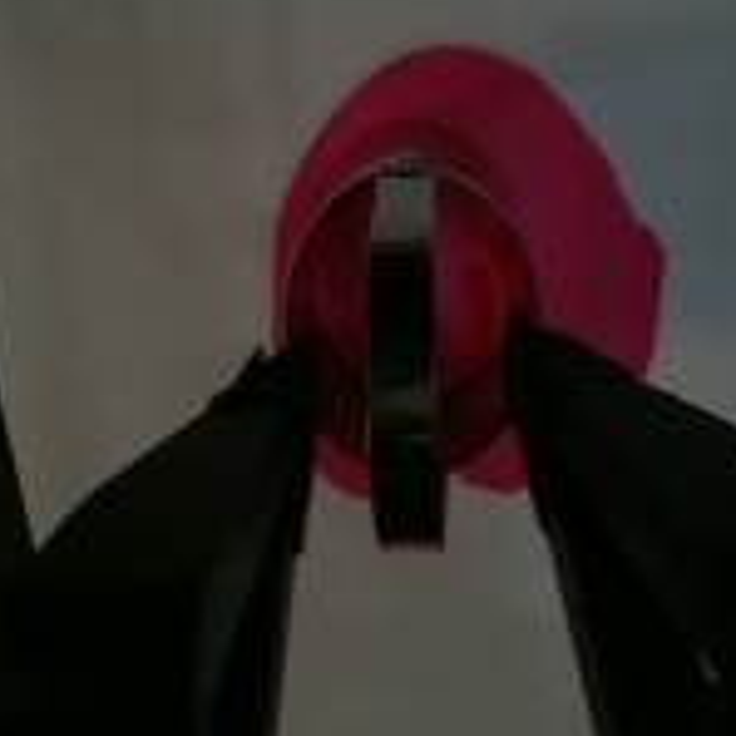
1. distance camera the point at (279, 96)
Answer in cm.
It's roughly 20.7 cm from the lens.
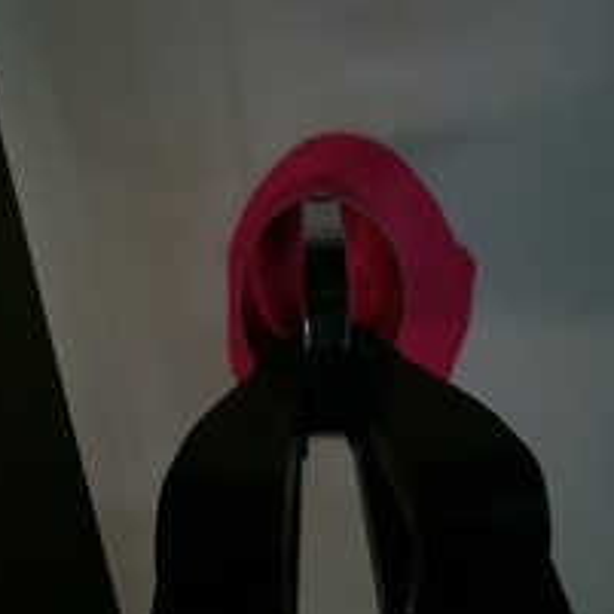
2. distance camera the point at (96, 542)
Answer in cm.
It's roughly 25.5 cm from the lens.
